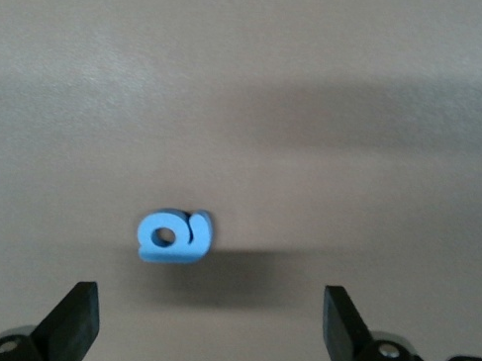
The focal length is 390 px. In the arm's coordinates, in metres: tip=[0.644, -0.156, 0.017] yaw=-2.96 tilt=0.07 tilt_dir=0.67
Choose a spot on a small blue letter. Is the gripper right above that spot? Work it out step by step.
Small blue letter: at (194, 230)
Spot straight below the gripper: (217, 279)
Offset right in the picture ≈ -0.009 m
Offset up in the picture ≈ 0.027 m
Picture right, in the arm's axes = (cos(yaw), sin(yaw)) = (cos(-2.96), sin(-2.96)) = (-0.984, -0.181)
Picture up, in the arm's axes = (-sin(yaw), cos(yaw)) = (0.181, -0.984)
Move = offset right * picture right + offset up * picture up = -0.009 * (-0.984, -0.181) + 0.027 * (0.181, -0.984) = (0.014, -0.025) m
Target = tip + move = (0.644, -0.156) + (0.014, -0.025) = (0.658, -0.181) m
Length of the move = sqrt(0.014^2 + (-0.025)^2) = 0.029 m
Lined up (within 0.02 m)? 0.029 >= 0.02, so no
